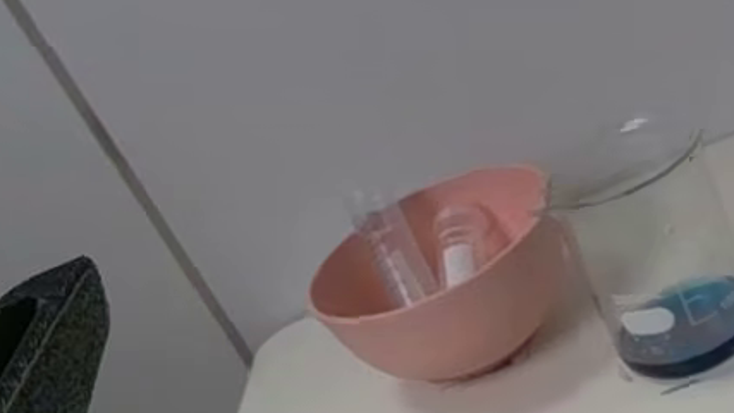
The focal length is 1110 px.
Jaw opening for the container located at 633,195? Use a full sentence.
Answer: A gripper closing on the container located at 633,195 needs an opening of about 6.9 centimetres.
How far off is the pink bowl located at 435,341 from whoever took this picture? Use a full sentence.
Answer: The distance from the camera to the pink bowl located at 435,341 is 56.8 centimetres.
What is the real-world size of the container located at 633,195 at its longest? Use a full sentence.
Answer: The object referred to as the container located at 633,195 is roughly 12.7 centimetres long.
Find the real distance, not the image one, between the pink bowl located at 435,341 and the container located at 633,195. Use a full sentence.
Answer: The straight-line distance between the pink bowl located at 435,341 and the container located at 633,195 is 14.3 centimetres.
